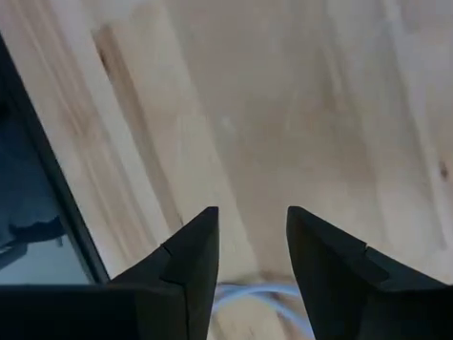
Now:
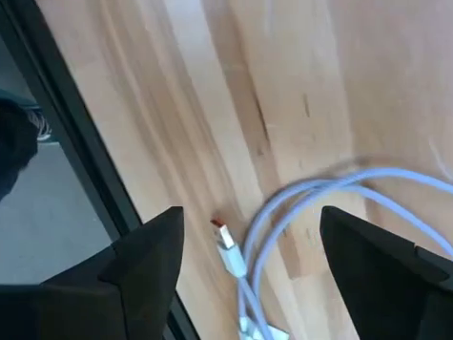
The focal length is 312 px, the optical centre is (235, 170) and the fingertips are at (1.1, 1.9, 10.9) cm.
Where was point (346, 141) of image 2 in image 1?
[248, 253]
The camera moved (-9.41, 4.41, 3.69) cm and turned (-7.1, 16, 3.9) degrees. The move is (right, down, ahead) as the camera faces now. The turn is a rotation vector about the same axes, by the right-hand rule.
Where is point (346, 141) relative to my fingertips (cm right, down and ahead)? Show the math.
In image 1: (248, 253)
Lens distortion: small
Corrected for the turn = (248, 253) rotated by (7.1, -16, -3.9) degrees = (165, 216)
Parallax in x = 165 − 346 = -181 px
Pixels from centre = 165 − 235 = -70 px
Depth = (focal length × move right − pixels from centre × move ahead) ÷ parallax = (312 × (-9.41) − (-70) × 3.69) ÷ (-181) = (-2935.92 − (-258.3)) ÷ (-181) = -2677.62 ÷ (-181) = 14.8 cm
Right of the camera = (x − centre x) × depth ÷ focal length = (346 − 235) × 14.8 ÷ 312 = 5.3 cm
Down from the camera = (y − centre y) × depth ÷ focal length = (141 − 170) × 14.8 ÷ 312 = -1.4 cm
Offset = (right, down, depth) − fingertips = (5.3, -1.4, 14.8) − (1.1, 1.9, 10.9) = (4.2, -3.3, 3.9) cm
Is that point where the fingertips would close? no
